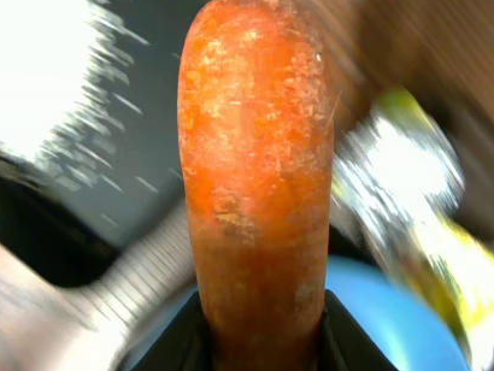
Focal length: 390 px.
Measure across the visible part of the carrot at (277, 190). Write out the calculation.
Actual span ≈ 2.7 cm
Edges: (186, 190), (329, 190)
Span in the image = 329 - 186 = 143 px
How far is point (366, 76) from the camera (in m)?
0.25
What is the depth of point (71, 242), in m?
0.24
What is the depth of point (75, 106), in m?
0.24
